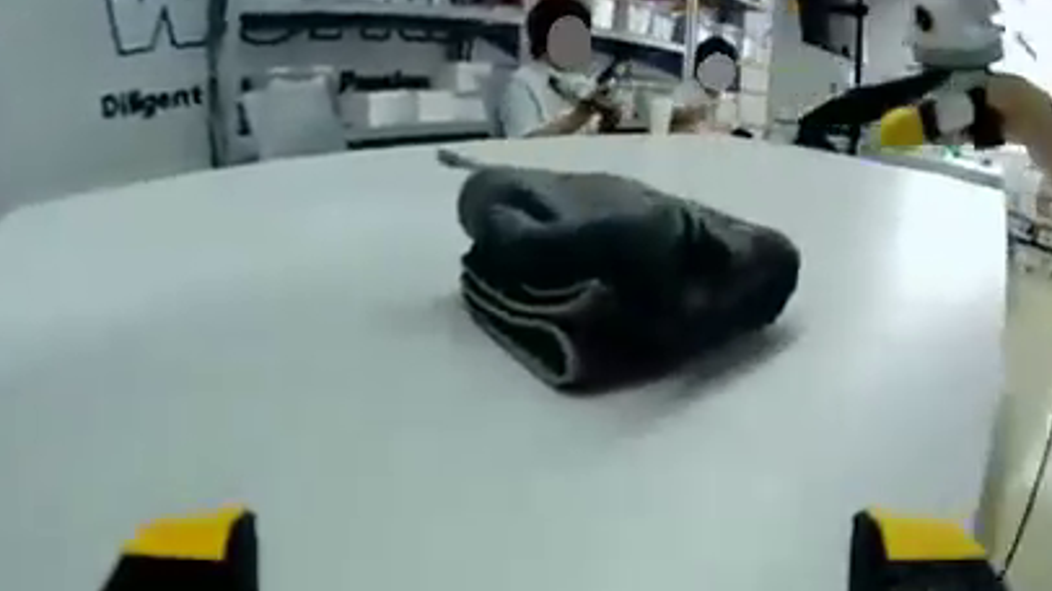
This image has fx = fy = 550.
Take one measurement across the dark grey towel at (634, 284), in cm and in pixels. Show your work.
True size ≈ 20.7 cm
Edge pixels: (465, 273), (788, 294)
Size in the image = √((788 - 465)² + (294 - 273)²) = 324 px
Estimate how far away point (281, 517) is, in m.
0.166
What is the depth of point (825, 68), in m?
5.364
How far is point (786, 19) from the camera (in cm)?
554.2
